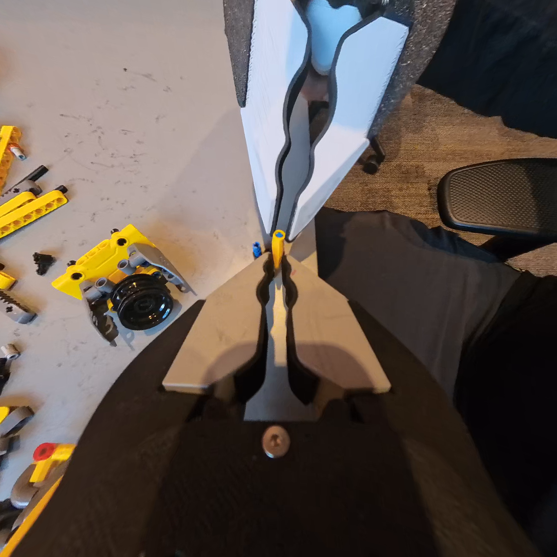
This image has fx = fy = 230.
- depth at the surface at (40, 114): 20.5 cm
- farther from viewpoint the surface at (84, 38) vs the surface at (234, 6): the surface at (84, 38)
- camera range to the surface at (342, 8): 10.8 cm
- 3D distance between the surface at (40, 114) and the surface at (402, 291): 39.2 cm
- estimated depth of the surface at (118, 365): 15.6 cm
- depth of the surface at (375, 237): 29.2 cm
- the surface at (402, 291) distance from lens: 27.1 cm
